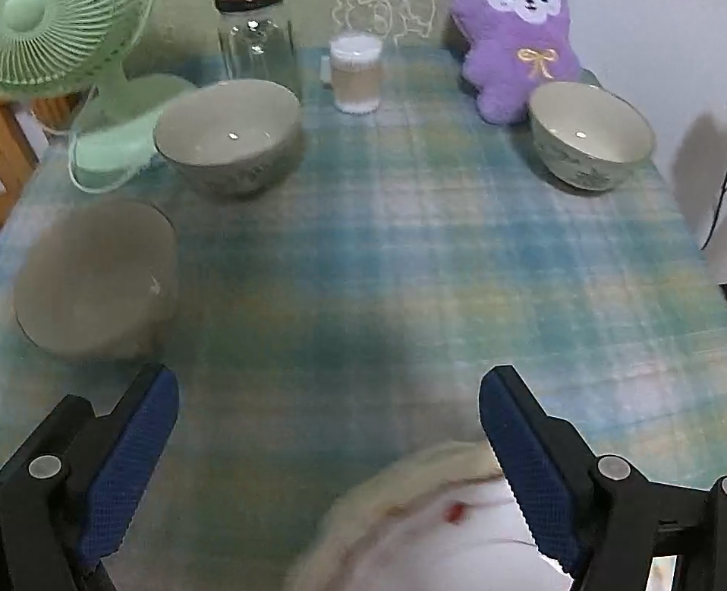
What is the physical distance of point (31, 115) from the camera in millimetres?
553

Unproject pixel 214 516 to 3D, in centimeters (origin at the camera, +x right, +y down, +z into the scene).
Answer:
(-8.8, 13.8, 25.5)

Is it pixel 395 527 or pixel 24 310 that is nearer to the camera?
pixel 395 527

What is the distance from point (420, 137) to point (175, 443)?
1.167 ft

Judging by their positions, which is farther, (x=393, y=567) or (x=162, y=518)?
(x=162, y=518)

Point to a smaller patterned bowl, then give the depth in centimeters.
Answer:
[591,134], 40.2 centimeters

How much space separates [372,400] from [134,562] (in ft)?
0.621

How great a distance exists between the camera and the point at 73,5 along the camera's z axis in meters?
0.251

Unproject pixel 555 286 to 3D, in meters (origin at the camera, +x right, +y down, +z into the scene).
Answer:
(0.152, -0.005, 0.349)

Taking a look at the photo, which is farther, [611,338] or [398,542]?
[611,338]

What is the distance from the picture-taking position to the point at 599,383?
30.1 centimetres

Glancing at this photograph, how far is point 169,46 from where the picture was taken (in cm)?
51.1

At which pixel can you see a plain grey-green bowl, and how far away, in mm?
(96, 279), 304 mm

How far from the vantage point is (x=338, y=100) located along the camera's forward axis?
46.6cm

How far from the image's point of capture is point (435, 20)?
1.662ft

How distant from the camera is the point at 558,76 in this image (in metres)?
0.422

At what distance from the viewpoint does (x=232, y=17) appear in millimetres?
373

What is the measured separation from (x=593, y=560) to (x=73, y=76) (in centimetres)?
44.8

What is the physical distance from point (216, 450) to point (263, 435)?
3.2 centimetres
